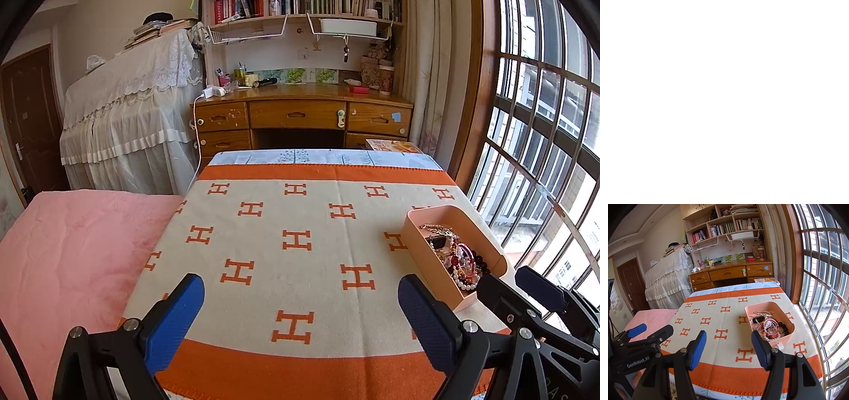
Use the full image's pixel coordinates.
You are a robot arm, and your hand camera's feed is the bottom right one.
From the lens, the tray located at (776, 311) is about 1.1 feet away.
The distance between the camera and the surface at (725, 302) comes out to 1.6 feet.
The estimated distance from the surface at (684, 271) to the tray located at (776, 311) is 4.7 feet.
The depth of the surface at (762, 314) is 1.0 feet.
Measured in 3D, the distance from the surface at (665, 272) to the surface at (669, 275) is 0.7 feet.
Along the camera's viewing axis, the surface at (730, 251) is 4.5 feet out.
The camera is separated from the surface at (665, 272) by 4.2 feet.
